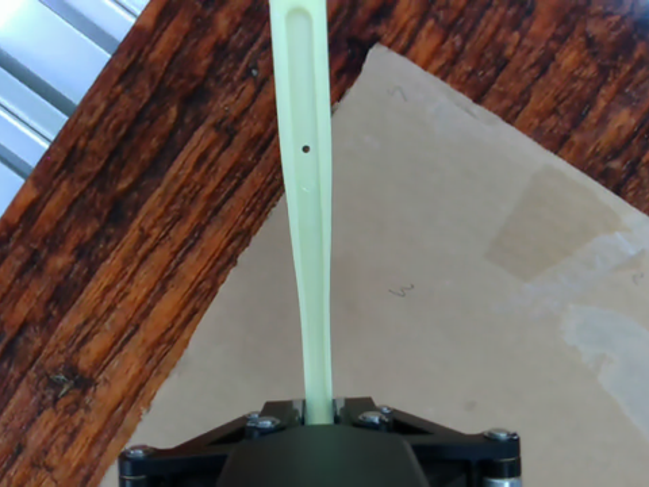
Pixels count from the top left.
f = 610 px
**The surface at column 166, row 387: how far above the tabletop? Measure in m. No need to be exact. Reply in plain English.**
Its height is 0.00 m.

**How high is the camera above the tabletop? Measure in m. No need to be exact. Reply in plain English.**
It's 0.32 m up.

